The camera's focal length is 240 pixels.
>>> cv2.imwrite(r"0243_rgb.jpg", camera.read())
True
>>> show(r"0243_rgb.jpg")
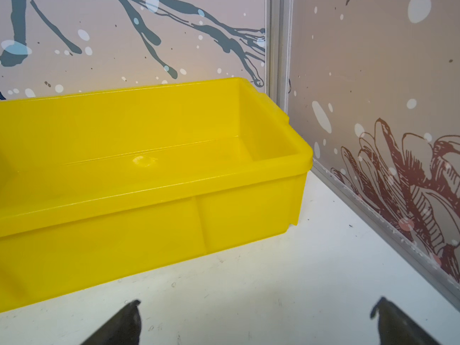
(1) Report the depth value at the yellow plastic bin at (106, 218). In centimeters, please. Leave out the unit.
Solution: 19.2
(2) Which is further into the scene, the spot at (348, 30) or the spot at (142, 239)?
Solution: spot at (348, 30)
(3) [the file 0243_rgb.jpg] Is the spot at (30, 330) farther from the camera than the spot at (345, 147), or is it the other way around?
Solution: spot at (345, 147)
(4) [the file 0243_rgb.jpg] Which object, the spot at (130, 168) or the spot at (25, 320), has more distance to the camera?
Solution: spot at (130, 168)
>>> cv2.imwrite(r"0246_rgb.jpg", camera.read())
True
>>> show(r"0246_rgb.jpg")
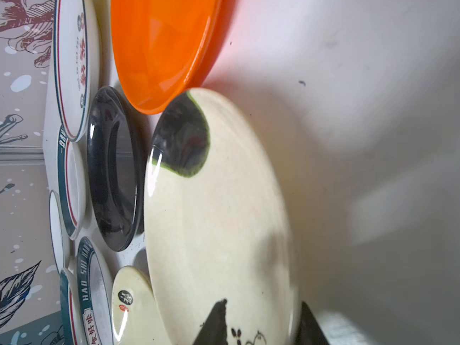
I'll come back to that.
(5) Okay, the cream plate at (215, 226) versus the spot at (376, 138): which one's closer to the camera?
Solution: spot at (376, 138)
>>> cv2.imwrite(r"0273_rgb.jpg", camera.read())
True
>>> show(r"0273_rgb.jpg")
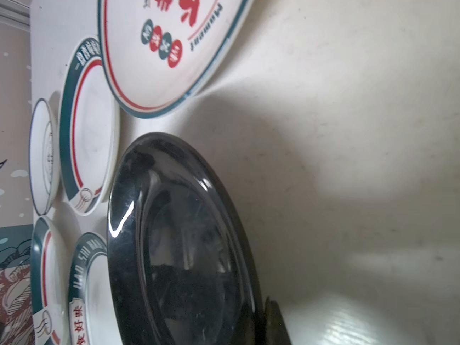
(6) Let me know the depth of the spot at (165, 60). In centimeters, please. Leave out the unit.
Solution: 19.1
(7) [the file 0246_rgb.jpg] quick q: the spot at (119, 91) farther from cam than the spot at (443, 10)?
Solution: Yes
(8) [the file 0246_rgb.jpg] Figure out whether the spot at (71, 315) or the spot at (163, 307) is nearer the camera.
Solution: spot at (163, 307)
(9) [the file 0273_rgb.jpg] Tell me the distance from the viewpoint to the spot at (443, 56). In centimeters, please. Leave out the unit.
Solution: 7.1
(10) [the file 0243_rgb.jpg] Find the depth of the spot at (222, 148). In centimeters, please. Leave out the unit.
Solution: 40.0
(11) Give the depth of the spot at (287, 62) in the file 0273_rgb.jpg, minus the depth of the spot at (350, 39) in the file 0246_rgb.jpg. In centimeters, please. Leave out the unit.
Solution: 3.3
